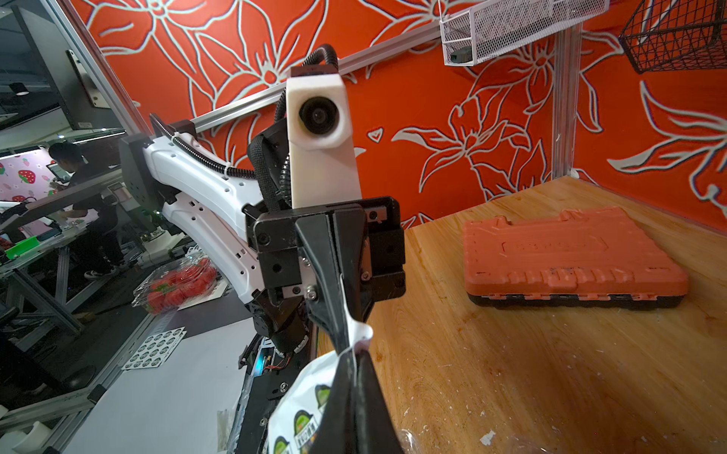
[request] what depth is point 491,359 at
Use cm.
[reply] It's roughly 37.3 cm from the lens.
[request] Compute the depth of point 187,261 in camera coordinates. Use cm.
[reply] 82.6 cm, roughly.
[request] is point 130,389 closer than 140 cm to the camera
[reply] yep
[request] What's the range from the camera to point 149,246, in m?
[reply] Approximately 1.189 m.
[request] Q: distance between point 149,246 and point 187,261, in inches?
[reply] That's roughly 21.8 in.
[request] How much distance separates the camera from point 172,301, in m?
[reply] Looks like 0.763 m.
